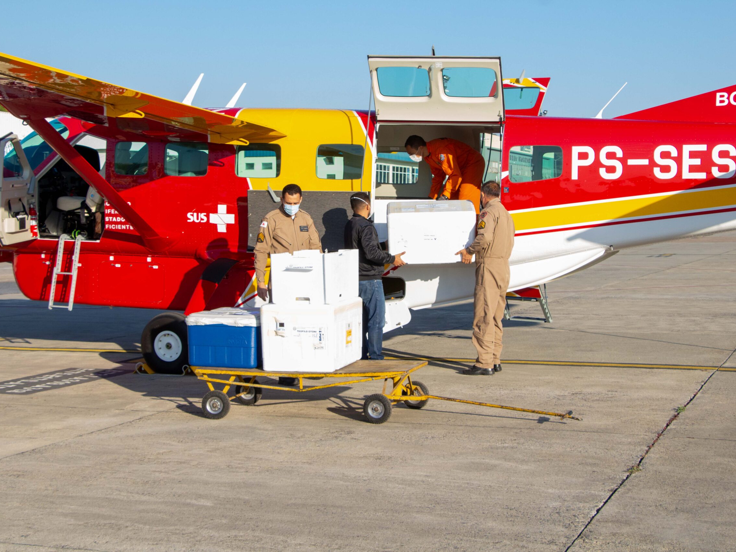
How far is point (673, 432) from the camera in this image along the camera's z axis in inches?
243

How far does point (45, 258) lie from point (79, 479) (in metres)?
5.57

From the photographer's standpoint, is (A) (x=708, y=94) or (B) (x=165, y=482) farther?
(A) (x=708, y=94)

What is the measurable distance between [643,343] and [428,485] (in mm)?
6520

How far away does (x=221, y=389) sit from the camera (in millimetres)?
7906

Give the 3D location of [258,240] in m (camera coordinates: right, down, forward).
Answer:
(-1.09, -0.35, 7.54)

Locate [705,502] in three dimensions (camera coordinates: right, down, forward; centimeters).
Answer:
(206, 138, 463)

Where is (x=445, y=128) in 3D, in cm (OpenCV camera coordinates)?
(106, -201, 1033)

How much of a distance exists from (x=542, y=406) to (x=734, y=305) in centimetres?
868

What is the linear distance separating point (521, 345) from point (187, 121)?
17.8 ft

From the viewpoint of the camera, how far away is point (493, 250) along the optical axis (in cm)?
845

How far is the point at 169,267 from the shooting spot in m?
9.70

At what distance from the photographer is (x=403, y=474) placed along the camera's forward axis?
527cm

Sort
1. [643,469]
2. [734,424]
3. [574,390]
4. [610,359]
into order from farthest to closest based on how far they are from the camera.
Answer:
[610,359] → [574,390] → [734,424] → [643,469]

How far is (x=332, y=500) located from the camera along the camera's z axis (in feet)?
15.7

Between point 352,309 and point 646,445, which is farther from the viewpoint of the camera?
point 352,309

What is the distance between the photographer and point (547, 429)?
20.7 ft

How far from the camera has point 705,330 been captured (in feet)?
37.6

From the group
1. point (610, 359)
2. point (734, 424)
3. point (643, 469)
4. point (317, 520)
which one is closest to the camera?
point (317, 520)

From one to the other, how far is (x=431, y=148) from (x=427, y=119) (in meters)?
0.54

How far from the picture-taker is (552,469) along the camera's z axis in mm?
5301

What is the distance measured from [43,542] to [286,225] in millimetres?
4214

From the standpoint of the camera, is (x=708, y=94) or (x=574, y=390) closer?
(x=574, y=390)
